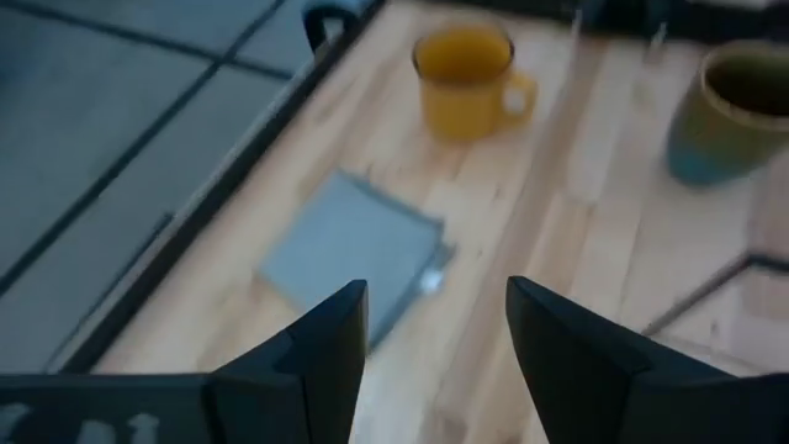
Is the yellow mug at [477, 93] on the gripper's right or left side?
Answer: right
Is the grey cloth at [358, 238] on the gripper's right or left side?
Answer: left
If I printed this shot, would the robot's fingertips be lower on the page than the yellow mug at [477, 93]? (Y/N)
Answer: Y
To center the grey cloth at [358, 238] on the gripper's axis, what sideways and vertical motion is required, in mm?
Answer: left by 54 millimeters, down by 103 millimeters
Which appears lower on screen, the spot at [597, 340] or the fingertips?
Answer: the spot at [597, 340]
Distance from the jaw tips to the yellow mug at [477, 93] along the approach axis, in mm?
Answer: 356 millimeters
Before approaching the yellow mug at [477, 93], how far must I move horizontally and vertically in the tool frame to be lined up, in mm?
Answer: right by 74 millimeters, up by 44 millimeters
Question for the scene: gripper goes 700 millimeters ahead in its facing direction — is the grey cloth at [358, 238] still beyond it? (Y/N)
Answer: N
